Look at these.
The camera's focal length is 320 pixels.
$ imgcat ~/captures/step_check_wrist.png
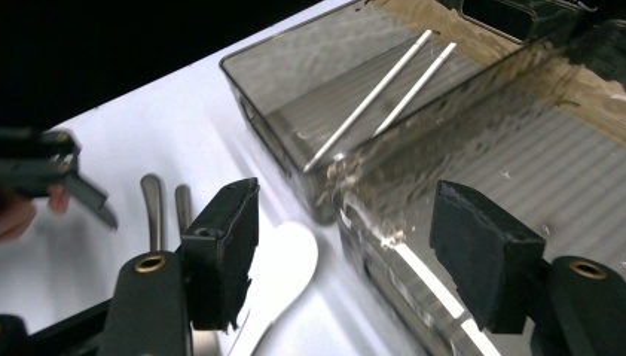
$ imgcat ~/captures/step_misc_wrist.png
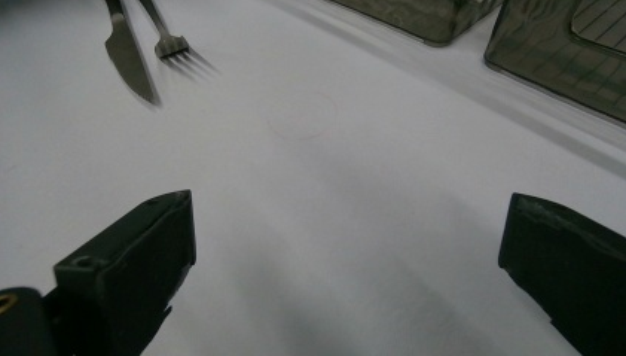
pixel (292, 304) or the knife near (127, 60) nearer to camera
pixel (292, 304)

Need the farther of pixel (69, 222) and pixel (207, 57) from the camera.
pixel (207, 57)

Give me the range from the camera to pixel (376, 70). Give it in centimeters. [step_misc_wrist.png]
19.9 cm

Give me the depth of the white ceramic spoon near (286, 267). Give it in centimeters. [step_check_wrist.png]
23.7 cm

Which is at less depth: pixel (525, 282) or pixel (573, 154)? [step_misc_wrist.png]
pixel (525, 282)

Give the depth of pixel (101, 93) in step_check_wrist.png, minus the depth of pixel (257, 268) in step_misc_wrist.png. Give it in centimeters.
51.8 cm

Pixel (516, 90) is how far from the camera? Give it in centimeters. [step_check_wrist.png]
25.0 cm

